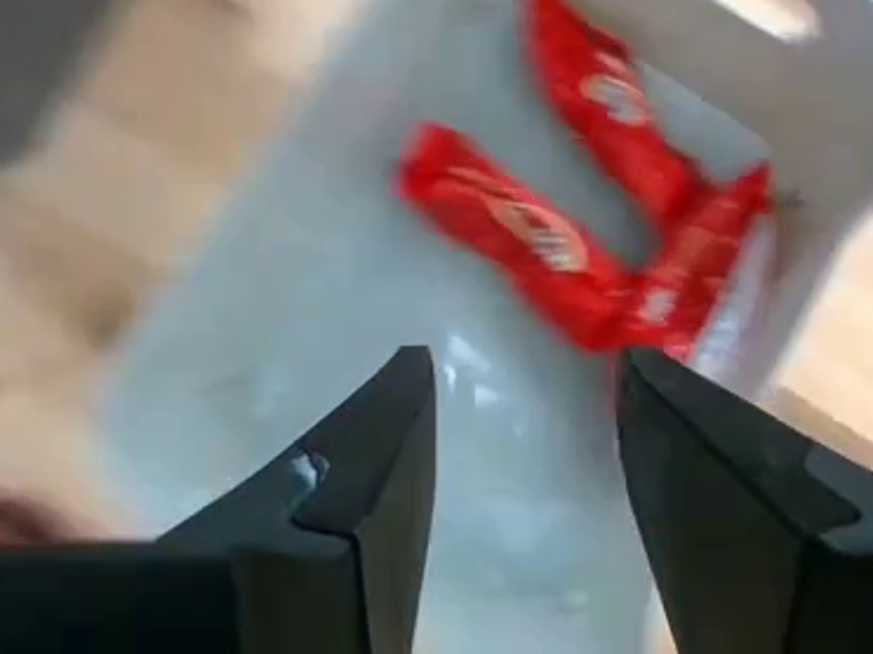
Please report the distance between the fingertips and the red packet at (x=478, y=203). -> 13.0 cm
